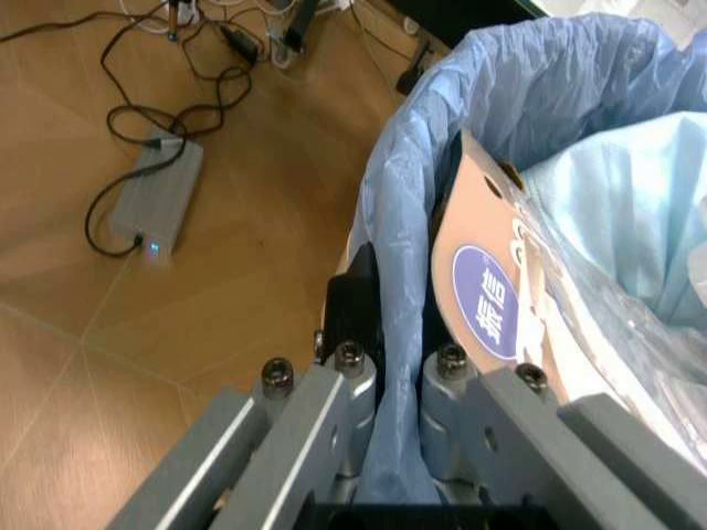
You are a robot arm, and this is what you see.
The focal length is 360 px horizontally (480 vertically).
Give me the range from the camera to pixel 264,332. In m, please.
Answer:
The estimated depth of pixel 264,332 from the camera is 0.88 m.
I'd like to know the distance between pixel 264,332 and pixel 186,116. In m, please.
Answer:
Measured point to point, pixel 264,332 and pixel 186,116 are 0.55 m apart.
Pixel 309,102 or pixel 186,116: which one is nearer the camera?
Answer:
Pixel 309,102 and pixel 186,116 differ in depth, and the closer of them is pixel 186,116.
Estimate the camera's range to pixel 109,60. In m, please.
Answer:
Looking through the camera, pixel 109,60 is about 1.01 m away.
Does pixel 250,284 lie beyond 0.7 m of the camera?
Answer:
yes
